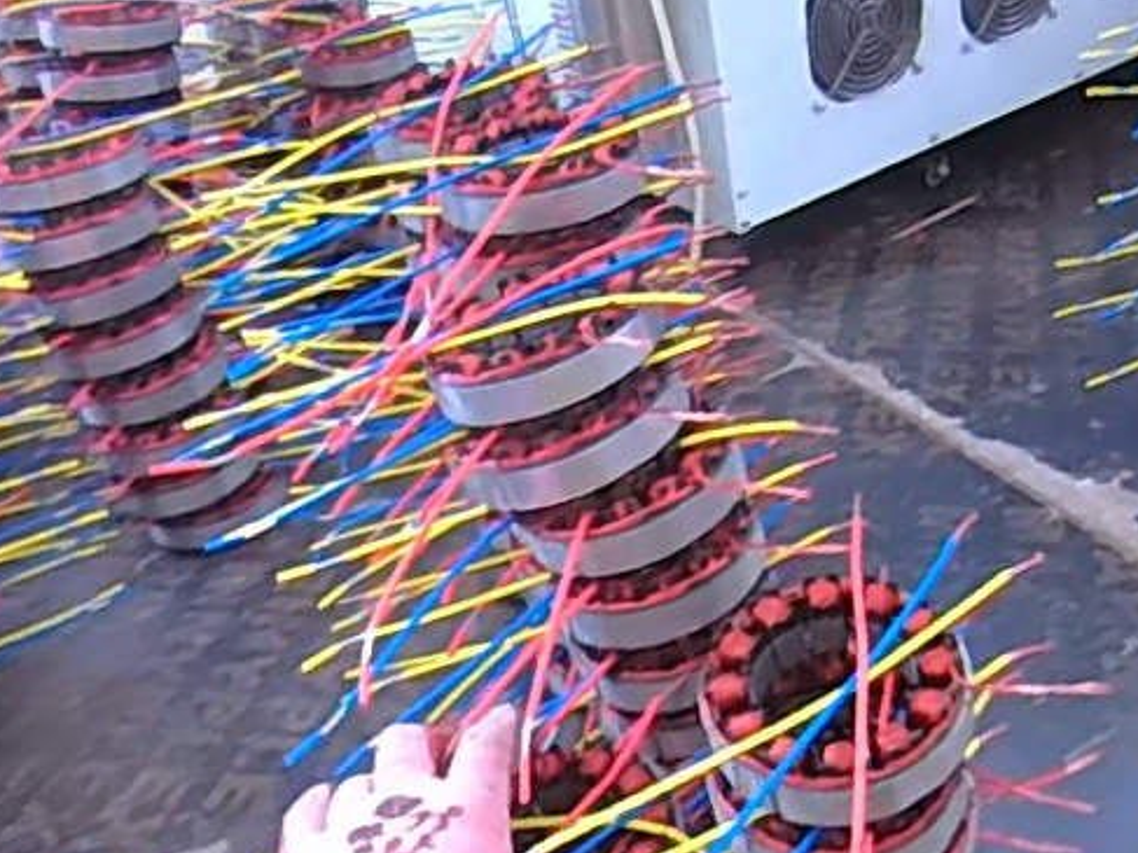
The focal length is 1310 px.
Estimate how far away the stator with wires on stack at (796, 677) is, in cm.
43.3
